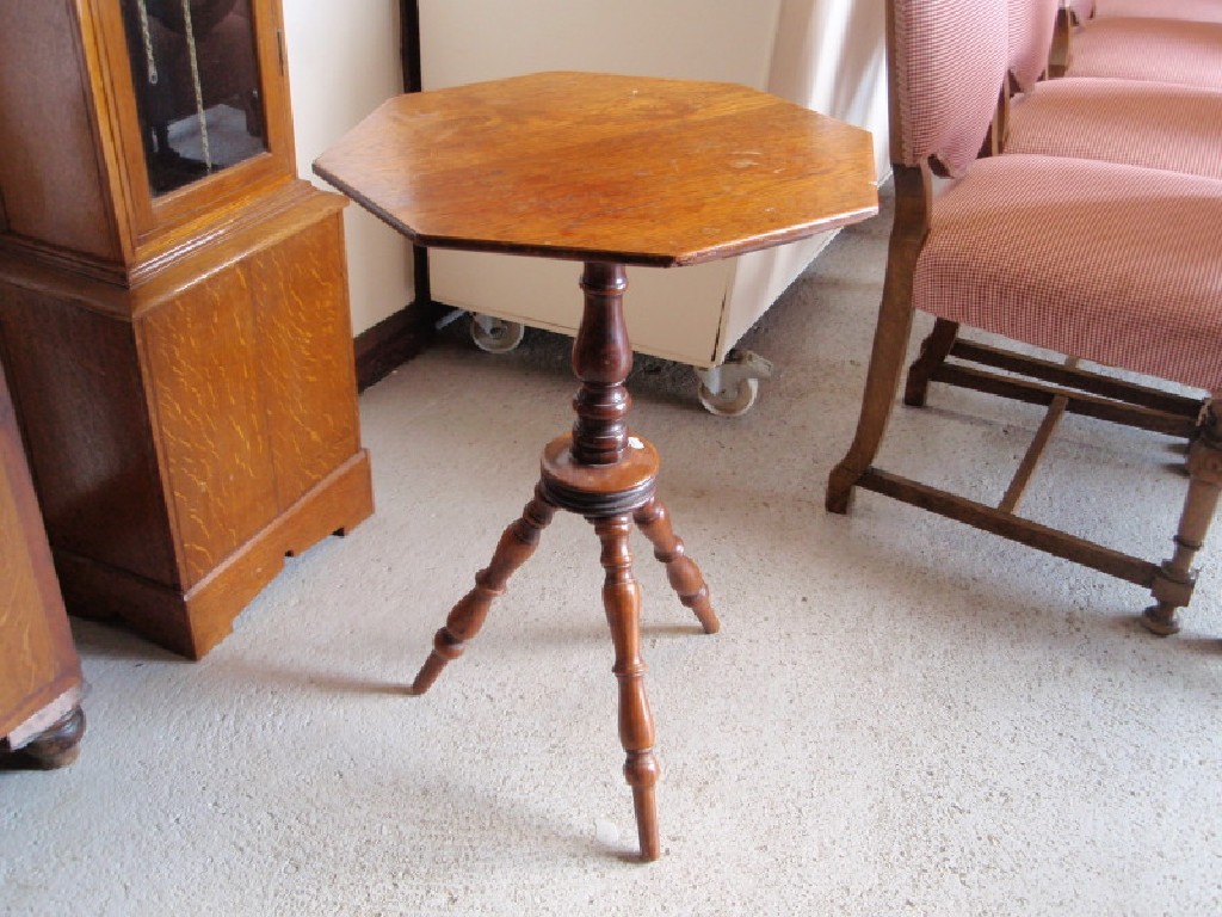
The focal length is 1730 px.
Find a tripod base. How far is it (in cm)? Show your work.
Position in the image: (619, 590)
Endpoints: (565, 436), (642, 857)
Size in the image = √((642 − 565)² + (857 − 436)²) = 428 px
Real size ≈ 47.0 cm
Distance = focal length × real size / size in the image = 1730 × 47.0 / 428 = 190.0 cm
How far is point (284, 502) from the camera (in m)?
2.22
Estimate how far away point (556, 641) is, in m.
2.21
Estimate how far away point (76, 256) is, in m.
1.91
